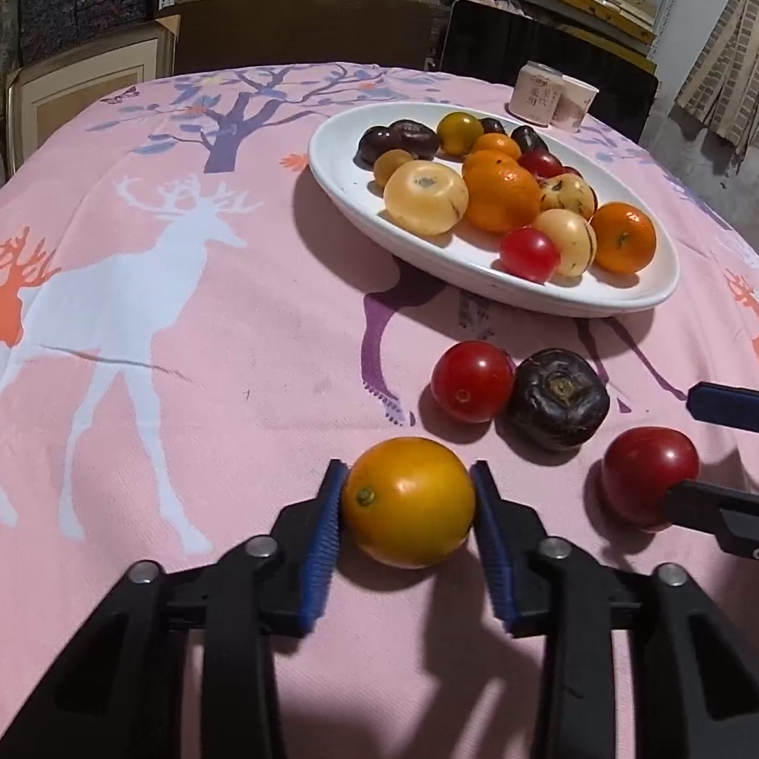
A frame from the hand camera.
<question>Taking the yellow-orange tomato seen at [410, 510] as the fixed target, in which direction, right or left, must the dark purple wrinkled fruit seen at [559, 399] travel within the frame?
Options: right | left</question>
<answer>left</answer>
<question>is the yellow-orange tomato seen at [410, 510] down or up from the small red cherry tomato seen at [473, 381] in the frame
Options: down | up</question>
<answer>down</answer>
<question>With fingers that open to 7.3 centimetres, is the yellow-orange tomato seen at [410, 510] narrow enough for the gripper to close around it?
Options: Yes | No</question>
<answer>Yes</answer>
<question>Tell me: is the dark purple wrinkled fruit seen at [559, 399] closer to or farther from the camera than the yellow-orange tomato seen at [410, 510]?
Options: farther | closer</question>
<answer>farther</answer>
